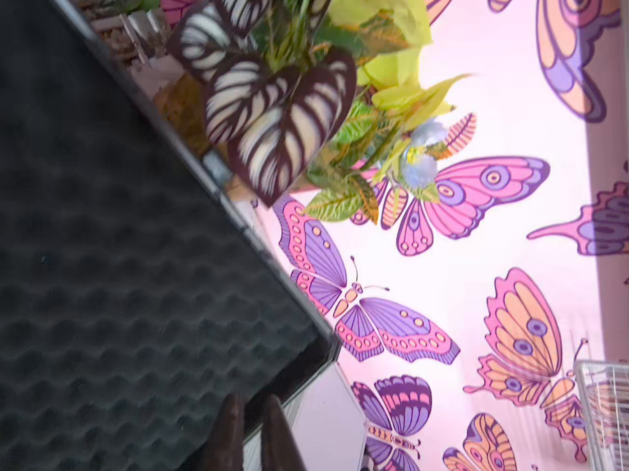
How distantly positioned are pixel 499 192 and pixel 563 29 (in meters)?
0.137

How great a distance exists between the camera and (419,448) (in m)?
0.669

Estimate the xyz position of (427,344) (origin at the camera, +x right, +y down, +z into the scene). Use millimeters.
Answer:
(153, 145, 524)

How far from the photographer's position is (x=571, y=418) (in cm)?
50.1

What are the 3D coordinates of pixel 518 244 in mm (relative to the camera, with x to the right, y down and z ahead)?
(208, 8, 399)

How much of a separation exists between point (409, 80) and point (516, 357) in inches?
15.06

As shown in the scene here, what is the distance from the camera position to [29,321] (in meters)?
0.155

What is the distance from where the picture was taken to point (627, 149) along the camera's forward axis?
12.74 inches

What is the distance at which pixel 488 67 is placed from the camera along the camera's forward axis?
31.9 centimetres

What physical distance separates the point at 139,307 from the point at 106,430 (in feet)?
0.288

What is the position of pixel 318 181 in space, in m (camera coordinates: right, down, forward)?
(0.000, -0.039, 0.260)

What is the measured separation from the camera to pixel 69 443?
0.628 feet

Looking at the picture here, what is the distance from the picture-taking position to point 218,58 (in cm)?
18.1

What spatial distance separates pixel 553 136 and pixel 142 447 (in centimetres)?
40.7

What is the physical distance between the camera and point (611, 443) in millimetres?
470

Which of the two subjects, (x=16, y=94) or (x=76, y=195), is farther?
(x=76, y=195)

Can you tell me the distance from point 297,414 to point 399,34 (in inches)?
15.06

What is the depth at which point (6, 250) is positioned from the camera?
0.137 m

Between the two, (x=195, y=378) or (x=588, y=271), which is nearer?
(x=195, y=378)

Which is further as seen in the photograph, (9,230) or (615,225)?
(615,225)

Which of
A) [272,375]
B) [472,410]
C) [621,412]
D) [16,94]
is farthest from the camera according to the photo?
[472,410]

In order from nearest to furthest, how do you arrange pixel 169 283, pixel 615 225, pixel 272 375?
pixel 169 283
pixel 272 375
pixel 615 225

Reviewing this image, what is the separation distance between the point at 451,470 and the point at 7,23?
80.7 cm
